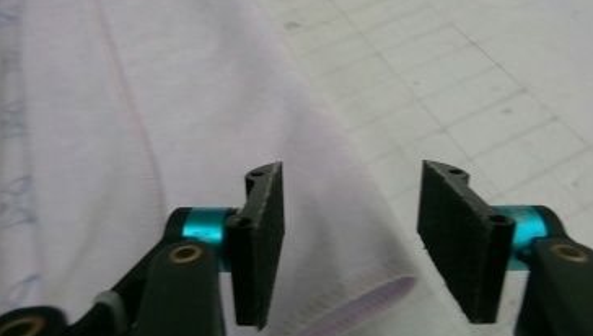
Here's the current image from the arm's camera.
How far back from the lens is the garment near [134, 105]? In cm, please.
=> Approx. 18.8 centimeters
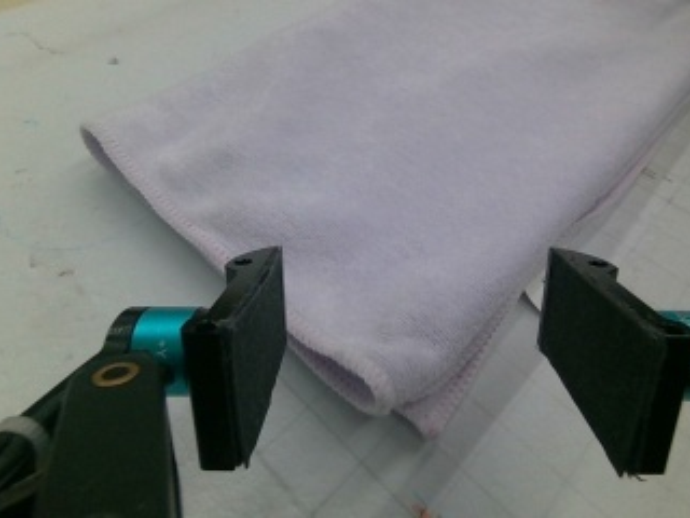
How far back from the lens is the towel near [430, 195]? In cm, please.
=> Approx. 18.6 centimeters
